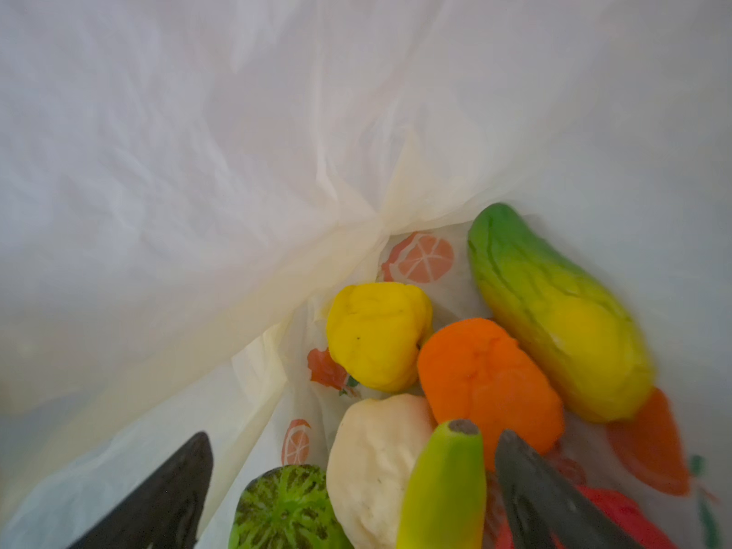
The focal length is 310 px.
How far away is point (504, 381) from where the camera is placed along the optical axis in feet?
0.468

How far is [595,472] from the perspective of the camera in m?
0.153

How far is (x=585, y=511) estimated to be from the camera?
65 mm

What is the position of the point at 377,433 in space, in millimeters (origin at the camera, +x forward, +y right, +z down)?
(152, 5, 74)

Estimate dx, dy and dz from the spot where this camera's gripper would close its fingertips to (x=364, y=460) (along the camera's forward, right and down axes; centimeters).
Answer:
(5.7, 0.4, 3.6)

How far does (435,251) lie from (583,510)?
19.1 cm

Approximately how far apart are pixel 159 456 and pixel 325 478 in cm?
14.2

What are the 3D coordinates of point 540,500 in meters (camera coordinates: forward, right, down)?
(0.075, 0.041, 0.050)

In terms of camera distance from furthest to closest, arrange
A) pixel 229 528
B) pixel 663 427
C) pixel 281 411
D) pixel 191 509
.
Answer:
1. pixel 281 411
2. pixel 229 528
3. pixel 663 427
4. pixel 191 509

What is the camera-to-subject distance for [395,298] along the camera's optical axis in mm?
189

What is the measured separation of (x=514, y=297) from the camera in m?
0.168

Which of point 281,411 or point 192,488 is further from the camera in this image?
point 281,411

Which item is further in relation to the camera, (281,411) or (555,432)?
(281,411)

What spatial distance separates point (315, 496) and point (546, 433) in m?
0.118

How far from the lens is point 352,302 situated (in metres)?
0.197

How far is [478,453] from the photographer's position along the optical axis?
10.1 centimetres

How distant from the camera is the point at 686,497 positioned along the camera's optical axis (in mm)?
132

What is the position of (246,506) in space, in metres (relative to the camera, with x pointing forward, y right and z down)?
(0.166, -0.065, 0.119)

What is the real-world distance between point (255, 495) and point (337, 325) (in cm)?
9.9

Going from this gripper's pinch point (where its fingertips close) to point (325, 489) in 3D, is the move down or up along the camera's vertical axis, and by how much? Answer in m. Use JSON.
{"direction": "down", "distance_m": 0.058}

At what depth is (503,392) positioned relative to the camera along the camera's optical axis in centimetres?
14.1

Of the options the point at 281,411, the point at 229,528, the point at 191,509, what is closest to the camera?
the point at 191,509

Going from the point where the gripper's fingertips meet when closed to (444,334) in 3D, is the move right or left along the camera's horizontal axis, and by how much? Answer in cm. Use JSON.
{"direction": "right", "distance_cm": 4.5}

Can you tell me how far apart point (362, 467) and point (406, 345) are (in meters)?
0.061

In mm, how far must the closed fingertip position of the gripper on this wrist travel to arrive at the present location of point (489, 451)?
72

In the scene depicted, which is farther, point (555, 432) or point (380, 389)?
point (380, 389)

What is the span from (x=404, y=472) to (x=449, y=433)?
54mm
